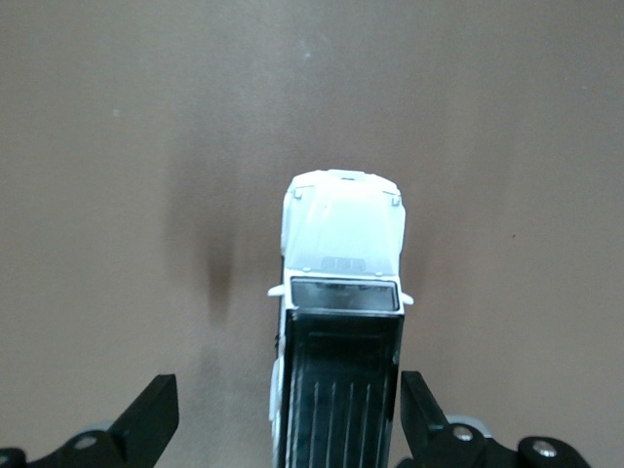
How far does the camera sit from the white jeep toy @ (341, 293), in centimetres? 13.6
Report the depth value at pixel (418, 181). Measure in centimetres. 18.0
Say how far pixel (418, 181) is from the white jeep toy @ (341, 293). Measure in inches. 3.0
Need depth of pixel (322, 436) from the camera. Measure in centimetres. 13.3
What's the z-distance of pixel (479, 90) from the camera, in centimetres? 17.6
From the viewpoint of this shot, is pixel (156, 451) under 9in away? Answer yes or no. yes
